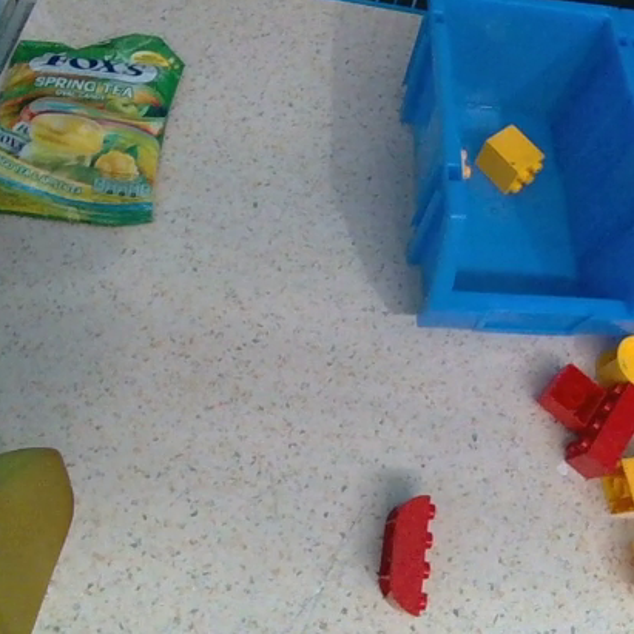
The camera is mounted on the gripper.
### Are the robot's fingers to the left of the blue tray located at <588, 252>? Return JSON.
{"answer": true}

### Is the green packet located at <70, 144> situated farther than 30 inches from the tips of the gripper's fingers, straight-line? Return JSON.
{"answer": false}

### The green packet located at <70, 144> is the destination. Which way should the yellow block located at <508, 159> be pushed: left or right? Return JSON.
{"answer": "left"}

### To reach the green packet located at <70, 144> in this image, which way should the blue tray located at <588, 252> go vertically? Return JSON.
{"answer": "up"}

